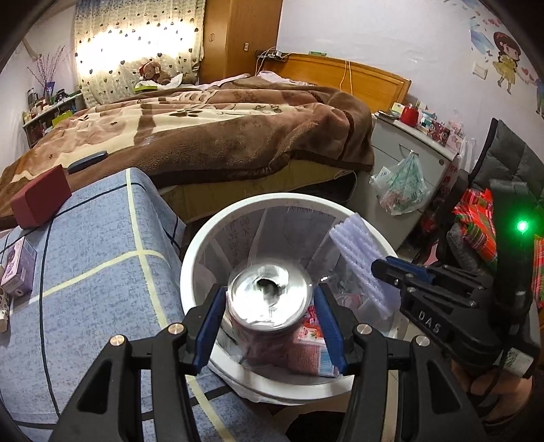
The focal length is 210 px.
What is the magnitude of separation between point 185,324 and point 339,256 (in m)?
0.259

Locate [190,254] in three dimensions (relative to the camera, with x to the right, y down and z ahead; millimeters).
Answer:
(-76, 18, 193)

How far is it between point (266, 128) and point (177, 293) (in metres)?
0.587

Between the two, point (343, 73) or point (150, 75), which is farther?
point (150, 75)

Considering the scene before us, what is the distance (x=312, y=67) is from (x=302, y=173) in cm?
116.3

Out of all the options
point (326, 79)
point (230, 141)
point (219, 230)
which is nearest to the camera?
point (219, 230)

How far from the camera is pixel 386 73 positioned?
807 millimetres

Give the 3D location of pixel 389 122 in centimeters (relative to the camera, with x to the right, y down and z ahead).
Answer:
(49.7, -46.5, 66.9)

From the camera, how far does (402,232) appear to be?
32.86 inches

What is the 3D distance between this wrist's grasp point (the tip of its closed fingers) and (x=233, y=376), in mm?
71

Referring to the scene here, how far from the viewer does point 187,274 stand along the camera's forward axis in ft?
0.582

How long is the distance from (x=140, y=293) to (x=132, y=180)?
8.38 inches

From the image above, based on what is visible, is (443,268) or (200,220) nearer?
(443,268)

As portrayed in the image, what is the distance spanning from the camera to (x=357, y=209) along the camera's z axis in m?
1.021

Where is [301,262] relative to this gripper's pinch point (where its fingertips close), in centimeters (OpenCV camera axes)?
(5.0, 0.7, 18.9)

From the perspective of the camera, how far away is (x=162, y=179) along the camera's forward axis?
46.7cm

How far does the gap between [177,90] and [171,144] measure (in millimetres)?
1162

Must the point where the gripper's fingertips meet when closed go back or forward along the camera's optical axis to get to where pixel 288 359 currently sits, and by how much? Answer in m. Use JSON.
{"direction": "forward", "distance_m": 0.035}

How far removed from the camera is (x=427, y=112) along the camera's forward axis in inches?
29.03

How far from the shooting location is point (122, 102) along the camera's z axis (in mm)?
910

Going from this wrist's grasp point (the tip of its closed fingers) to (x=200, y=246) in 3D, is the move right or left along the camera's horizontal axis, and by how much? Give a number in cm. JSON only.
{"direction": "left", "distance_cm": 6.8}

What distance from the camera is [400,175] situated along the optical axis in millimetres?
705

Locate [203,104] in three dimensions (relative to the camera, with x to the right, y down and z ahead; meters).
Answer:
(-0.325, -0.650, 0.856)

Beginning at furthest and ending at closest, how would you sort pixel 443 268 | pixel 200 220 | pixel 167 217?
1. pixel 200 220
2. pixel 167 217
3. pixel 443 268

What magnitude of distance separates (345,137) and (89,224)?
2.744 feet

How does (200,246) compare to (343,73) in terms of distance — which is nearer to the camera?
(200,246)

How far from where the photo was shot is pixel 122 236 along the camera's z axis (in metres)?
0.198
